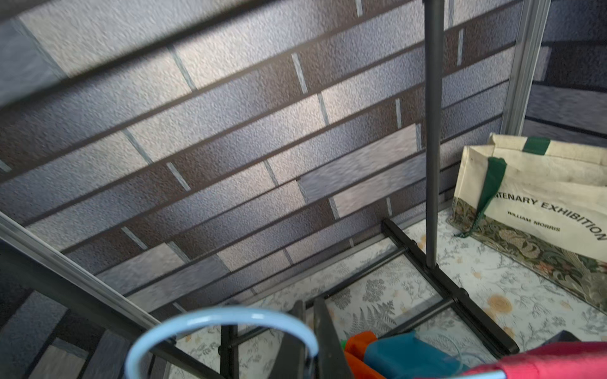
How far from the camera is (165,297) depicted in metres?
0.61

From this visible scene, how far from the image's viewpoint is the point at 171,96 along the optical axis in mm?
404

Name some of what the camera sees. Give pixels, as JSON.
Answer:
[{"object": "light-blue hanger", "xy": [223, 315]}]

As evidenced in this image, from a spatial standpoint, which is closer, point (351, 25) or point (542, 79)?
point (351, 25)

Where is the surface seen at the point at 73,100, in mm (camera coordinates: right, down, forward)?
(-402, -142, 366)

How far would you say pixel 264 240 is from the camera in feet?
2.03

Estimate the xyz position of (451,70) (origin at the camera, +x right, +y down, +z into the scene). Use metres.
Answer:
(0.360, -0.275, 0.531)

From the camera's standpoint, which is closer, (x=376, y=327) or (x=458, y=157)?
(x=376, y=327)

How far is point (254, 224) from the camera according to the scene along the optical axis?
58.3 cm

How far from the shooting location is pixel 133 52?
0.36 m

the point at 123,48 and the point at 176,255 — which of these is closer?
the point at 123,48

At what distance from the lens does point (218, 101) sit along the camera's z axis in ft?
1.41

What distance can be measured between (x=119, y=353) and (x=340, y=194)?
0.70 m

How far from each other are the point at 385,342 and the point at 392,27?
0.60 meters

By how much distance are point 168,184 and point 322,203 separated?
38.3cm

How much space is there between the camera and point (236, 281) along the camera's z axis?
65.9 cm

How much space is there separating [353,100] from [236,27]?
0.906 ft

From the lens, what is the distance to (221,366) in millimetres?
517
